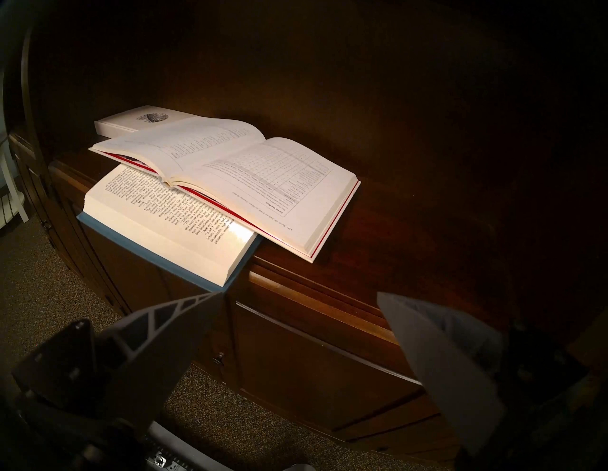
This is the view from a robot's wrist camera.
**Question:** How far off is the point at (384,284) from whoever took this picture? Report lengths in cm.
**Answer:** Approx. 25.5 centimetres

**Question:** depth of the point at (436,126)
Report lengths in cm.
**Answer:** Approx. 34.3 centimetres

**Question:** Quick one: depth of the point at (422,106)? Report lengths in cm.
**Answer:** Approx. 33.5 centimetres

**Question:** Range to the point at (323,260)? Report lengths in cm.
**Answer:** Approx. 27.0 centimetres

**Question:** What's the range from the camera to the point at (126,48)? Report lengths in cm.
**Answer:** Approx. 43.0 centimetres

